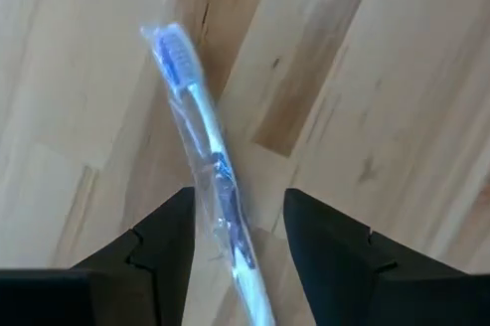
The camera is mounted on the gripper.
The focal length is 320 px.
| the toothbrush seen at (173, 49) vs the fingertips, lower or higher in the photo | higher |
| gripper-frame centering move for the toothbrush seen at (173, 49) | 3 cm left, 5 cm up |
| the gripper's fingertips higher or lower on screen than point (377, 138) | lower |
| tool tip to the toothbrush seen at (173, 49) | 9 cm |
